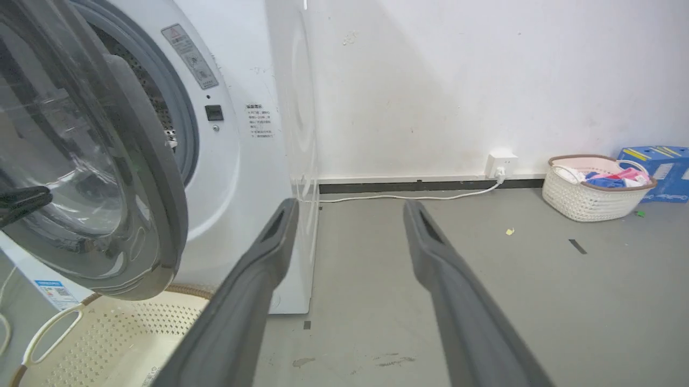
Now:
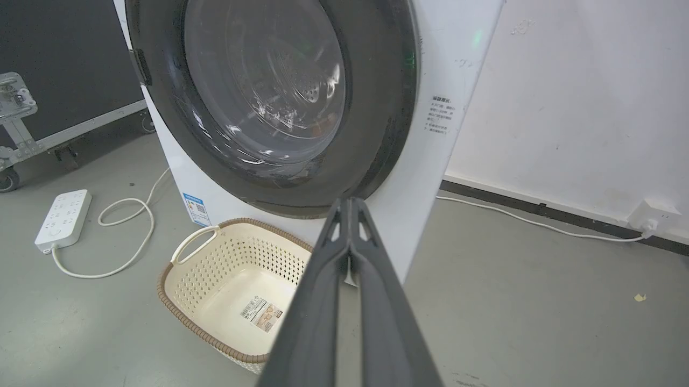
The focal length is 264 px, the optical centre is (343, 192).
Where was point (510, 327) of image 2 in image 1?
[416, 295]
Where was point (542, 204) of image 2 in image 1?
[419, 180]
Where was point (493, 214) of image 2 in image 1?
[383, 201]
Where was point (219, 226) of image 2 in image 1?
[83, 303]
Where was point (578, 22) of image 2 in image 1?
[390, 25]
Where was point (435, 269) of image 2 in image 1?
[342, 267]
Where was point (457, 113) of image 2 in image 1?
[273, 115]
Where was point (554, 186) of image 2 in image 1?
[421, 163]
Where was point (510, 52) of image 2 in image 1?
[347, 60]
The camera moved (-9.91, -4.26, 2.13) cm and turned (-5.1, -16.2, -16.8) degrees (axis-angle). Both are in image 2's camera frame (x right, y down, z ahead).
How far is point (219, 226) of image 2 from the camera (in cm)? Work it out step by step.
Same point in image 1: (83, 303)
Lens distortion: too large to triangulate
Estimated depth ≈ 59.2 cm
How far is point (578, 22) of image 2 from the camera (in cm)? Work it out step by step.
Same point in image 1: (390, 25)
Lens distortion: too large to triangulate
Estimated depth ≈ 61.2 cm
